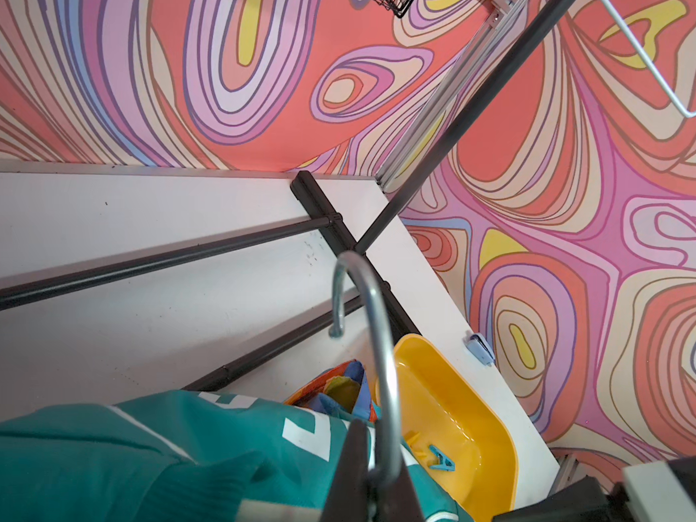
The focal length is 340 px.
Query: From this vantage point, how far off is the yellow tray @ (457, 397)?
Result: 54.2 cm from the camera.
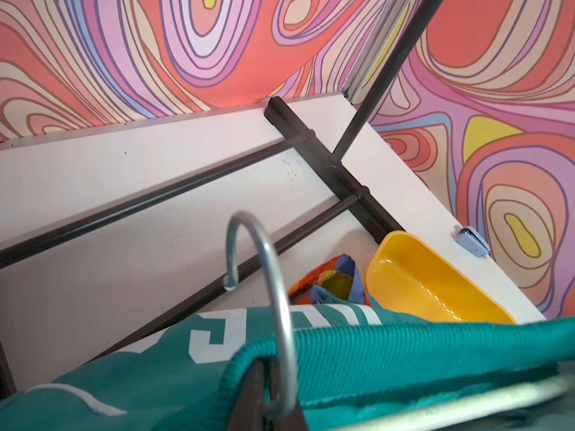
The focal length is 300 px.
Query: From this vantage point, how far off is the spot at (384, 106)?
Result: 82.2 cm from the camera.
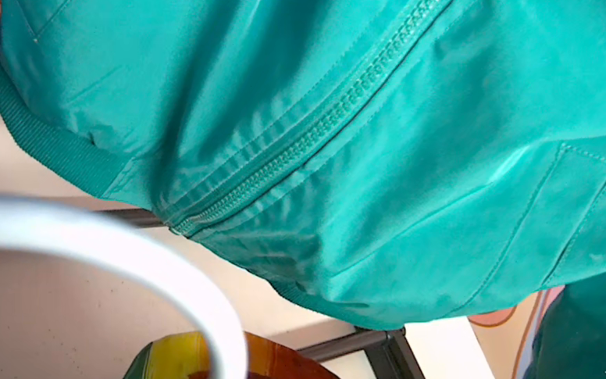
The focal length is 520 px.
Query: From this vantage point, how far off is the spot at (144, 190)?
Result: 27.1 cm from the camera.
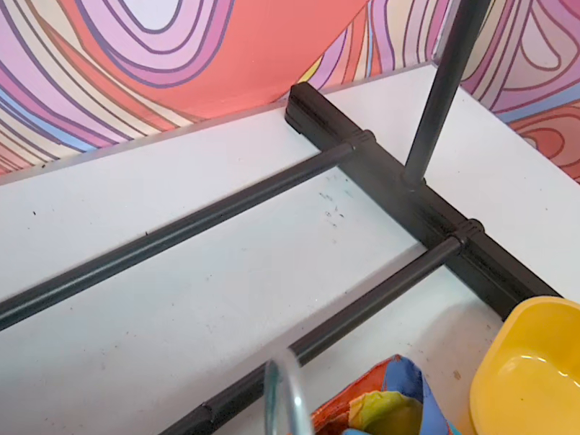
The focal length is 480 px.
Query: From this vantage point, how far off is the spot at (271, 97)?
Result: 67.7 cm from the camera.
